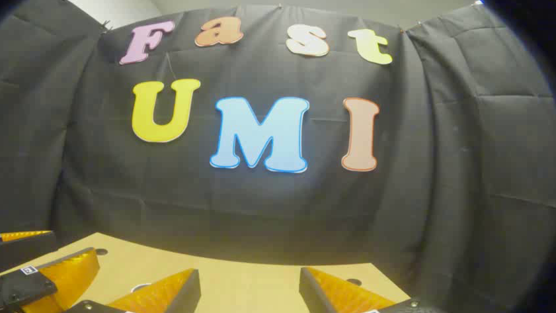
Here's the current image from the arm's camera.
Input: what is distance of pixel (157, 215) to the camera
Measure in mm.
Output: The camera is 708 millimeters from pixel (157, 215).
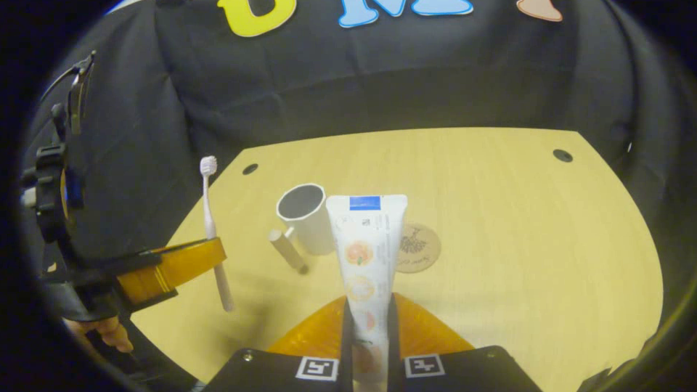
Input: what is distance of the coaster at (417, 247) to the camera
Measure in mm.
Output: The camera is 308 millimeters from the coaster at (417, 247).
